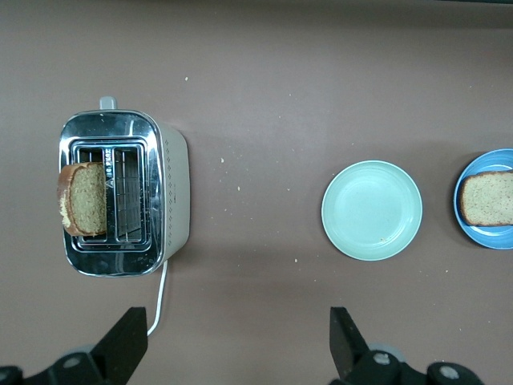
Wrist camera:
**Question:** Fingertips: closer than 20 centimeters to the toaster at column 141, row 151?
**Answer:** No

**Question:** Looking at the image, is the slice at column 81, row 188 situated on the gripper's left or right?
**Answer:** left

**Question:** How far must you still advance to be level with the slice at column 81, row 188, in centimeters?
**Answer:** 26.7

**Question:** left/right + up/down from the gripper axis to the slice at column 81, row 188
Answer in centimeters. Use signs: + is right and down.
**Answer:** -23.5, -4.9

